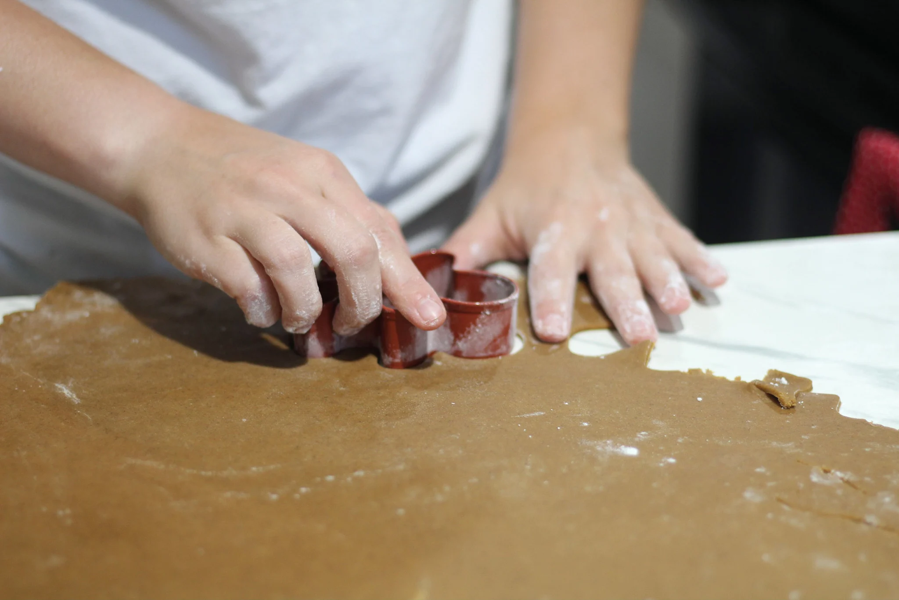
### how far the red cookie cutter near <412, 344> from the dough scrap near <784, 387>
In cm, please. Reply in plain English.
The Euclidean distance from the red cookie cutter near <412, 344> to the dough scrap near <784, 387> measures 14.6 cm.

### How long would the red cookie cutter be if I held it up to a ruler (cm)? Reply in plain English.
Judging from the image, the red cookie cutter is about 9.2 cm long.

